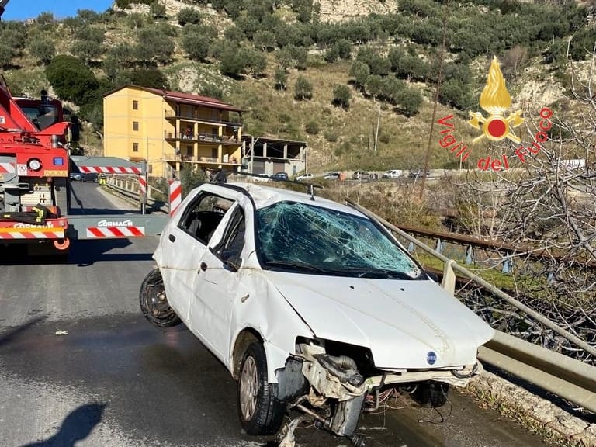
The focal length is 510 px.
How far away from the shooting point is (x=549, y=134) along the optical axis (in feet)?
17.5

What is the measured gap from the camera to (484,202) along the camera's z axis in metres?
14.2

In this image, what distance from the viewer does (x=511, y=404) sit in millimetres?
4297

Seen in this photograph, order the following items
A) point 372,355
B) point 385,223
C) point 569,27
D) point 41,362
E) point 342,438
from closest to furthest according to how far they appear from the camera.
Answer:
point 372,355, point 342,438, point 41,362, point 385,223, point 569,27

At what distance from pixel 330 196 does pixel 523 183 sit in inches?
636

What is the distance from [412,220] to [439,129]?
165 feet

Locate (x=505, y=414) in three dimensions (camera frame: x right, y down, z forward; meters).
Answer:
(1.72, 1.58, 4.25)

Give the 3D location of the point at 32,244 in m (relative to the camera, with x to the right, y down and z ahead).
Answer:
(-4.80, 0.39, 9.27)

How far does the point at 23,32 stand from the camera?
3061 inches

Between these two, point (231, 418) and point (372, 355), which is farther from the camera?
point (231, 418)

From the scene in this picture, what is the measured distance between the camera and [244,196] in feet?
15.0

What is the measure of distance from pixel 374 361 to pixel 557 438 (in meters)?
1.88

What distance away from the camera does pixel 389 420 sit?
3998 millimetres

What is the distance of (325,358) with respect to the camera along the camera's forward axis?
3158 mm

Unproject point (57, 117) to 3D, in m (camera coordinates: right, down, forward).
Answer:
(-4.41, -1.95, 9.44)

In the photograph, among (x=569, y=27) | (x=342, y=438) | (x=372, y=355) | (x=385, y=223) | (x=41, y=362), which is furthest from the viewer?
(x=569, y=27)

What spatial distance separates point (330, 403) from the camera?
3.45 m

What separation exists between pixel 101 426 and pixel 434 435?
94.7 inches

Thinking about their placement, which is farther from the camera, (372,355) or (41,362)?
(41,362)

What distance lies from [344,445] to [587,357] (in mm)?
2805

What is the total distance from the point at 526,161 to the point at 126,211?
11652 mm

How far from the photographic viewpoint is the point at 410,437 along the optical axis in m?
3.75

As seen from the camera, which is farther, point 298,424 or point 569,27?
point 569,27
